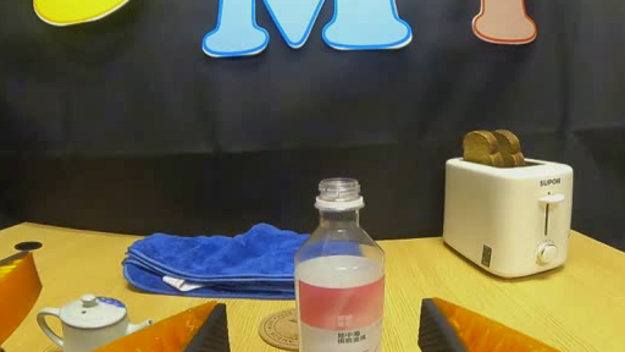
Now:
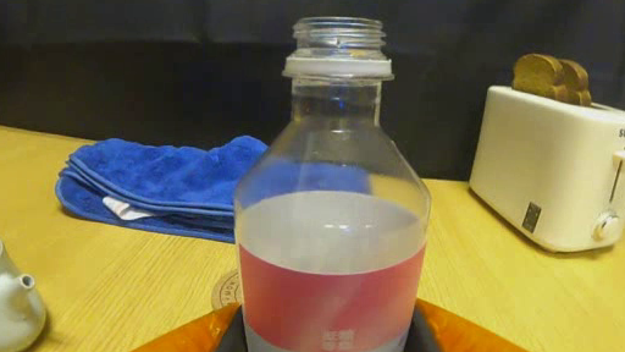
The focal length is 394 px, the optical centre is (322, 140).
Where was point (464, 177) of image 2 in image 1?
[438, 232]
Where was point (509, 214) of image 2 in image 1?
[471, 255]
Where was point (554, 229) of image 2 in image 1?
[504, 262]
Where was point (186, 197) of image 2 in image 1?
[225, 271]
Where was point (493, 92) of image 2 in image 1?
[449, 164]
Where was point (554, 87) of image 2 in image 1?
[491, 155]
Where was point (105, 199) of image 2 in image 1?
[164, 278]
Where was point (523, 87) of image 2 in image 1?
[470, 157]
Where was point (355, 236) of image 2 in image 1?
[333, 270]
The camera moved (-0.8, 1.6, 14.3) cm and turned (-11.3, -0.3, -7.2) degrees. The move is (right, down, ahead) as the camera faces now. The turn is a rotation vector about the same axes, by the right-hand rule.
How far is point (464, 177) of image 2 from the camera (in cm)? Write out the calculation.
Same point in image 1: (438, 232)
Lens distortion: too large to triangulate
Depth by eye ~ 54.9 cm
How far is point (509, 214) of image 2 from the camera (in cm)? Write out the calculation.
Same point in image 1: (471, 255)
Lens distortion: too large to triangulate
Depth by eye ~ 39.3 cm
